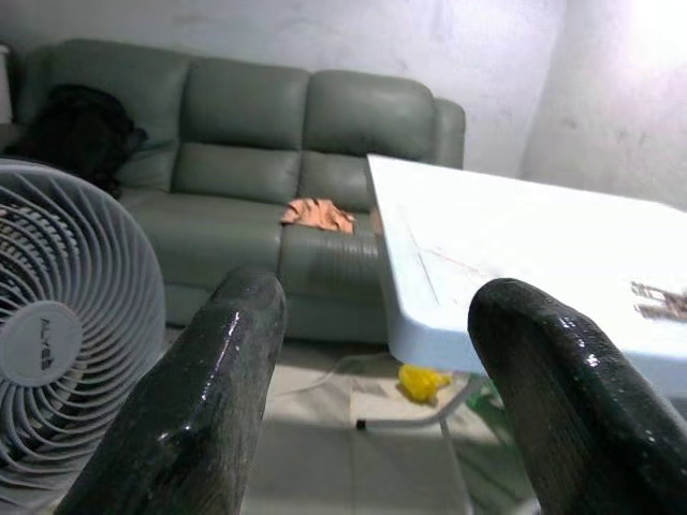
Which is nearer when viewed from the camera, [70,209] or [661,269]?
[70,209]

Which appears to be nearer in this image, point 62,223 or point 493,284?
point 493,284

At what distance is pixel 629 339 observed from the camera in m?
0.37

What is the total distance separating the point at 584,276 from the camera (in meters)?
0.50

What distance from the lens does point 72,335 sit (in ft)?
1.07

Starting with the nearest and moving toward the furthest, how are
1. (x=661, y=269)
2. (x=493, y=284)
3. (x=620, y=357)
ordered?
(x=620, y=357)
(x=493, y=284)
(x=661, y=269)

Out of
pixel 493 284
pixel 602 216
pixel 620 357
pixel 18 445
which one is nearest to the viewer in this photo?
pixel 620 357

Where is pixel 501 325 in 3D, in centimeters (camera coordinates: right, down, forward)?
(3.2, 1.5, 9.0)

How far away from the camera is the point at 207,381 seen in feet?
0.20

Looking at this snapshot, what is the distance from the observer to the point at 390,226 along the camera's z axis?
571mm

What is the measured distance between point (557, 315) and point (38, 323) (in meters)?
0.34

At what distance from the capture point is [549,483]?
7.1 centimetres

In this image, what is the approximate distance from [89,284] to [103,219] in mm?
53

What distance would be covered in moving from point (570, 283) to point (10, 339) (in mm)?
502

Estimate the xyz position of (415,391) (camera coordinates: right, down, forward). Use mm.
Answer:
(206, 411, 1315)

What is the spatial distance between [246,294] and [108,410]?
0.36 m

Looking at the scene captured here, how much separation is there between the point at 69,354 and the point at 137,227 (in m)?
0.11

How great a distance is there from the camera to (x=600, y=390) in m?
0.06

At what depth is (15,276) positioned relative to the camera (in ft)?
0.99

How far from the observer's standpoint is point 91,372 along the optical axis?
35.2cm

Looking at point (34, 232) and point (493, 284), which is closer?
point (493, 284)

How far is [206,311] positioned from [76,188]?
31.8 centimetres

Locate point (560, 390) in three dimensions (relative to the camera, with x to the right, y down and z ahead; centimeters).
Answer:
(3.3, 2.1, 6.7)
